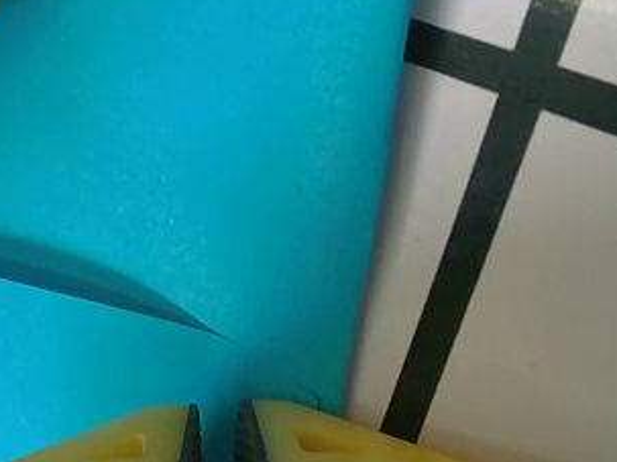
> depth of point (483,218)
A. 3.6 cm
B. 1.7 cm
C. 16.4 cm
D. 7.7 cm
D. 7.7 cm
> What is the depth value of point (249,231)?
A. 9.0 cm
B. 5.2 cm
A. 9.0 cm
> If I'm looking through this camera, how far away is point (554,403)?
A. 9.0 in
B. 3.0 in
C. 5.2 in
B. 3.0 in
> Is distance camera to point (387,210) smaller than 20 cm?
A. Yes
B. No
A. Yes
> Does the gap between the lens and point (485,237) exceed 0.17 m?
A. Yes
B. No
B. No
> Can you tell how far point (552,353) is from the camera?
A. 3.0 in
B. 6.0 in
A. 3.0 in
